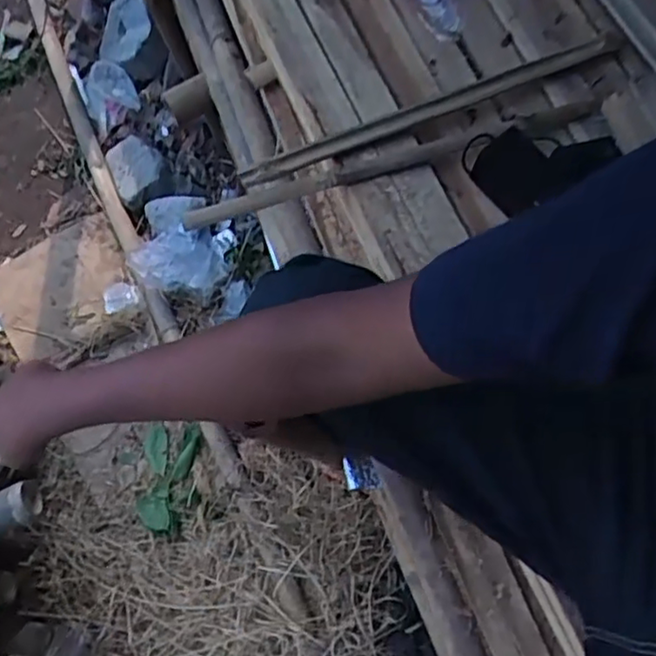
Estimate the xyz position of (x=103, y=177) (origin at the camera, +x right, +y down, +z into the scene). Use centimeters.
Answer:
(-61.1, -41.1, 178.3)

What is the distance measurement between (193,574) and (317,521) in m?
0.291

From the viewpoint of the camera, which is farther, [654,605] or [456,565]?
[456,565]

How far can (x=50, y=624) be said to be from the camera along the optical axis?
141.2 cm

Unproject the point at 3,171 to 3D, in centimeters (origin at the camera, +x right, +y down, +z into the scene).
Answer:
(-93.8, -45.1, 188.9)

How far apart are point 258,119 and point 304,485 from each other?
79.9cm

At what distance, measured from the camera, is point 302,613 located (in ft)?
4.356

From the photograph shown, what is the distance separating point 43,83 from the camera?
6.404ft

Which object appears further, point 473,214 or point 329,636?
point 329,636

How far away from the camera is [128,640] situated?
4.488ft

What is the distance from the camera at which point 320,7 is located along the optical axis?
853 millimetres

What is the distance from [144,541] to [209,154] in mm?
1009

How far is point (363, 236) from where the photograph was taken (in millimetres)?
766

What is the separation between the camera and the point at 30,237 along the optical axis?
1.778 metres

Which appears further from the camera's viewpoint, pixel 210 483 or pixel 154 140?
pixel 154 140

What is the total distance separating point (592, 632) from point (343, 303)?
0.366 metres

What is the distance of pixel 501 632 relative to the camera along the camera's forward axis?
707mm

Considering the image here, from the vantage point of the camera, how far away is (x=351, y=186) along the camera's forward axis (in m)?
0.750

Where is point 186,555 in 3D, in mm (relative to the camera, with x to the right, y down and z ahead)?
(-308, 495, 1424)

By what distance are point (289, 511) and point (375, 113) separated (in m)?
0.911

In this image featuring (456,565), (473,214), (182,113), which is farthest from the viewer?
(182,113)

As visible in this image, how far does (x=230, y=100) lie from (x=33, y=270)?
0.920 metres

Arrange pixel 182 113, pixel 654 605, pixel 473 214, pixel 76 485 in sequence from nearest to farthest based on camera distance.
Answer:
1. pixel 654 605
2. pixel 473 214
3. pixel 182 113
4. pixel 76 485
